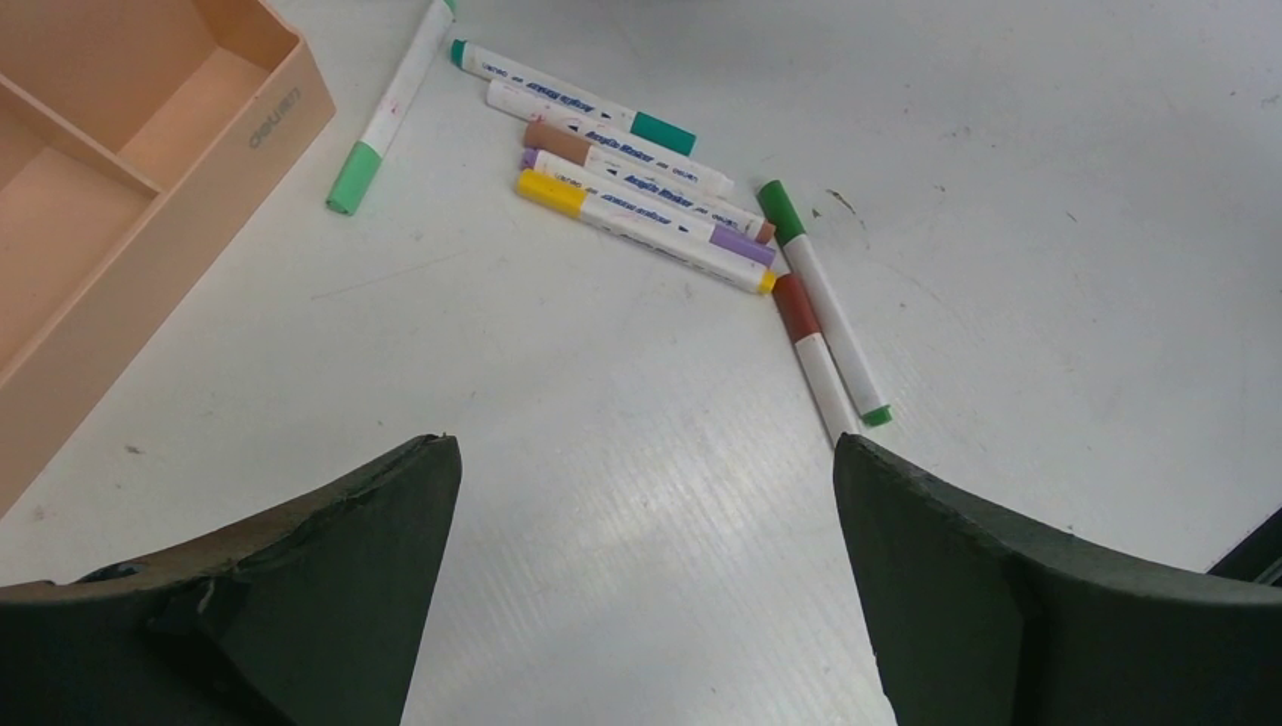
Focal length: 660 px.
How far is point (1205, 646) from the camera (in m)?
0.050
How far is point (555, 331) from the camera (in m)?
0.282
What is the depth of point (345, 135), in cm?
29.3
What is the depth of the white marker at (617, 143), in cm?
30.6
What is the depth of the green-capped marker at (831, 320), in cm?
30.4
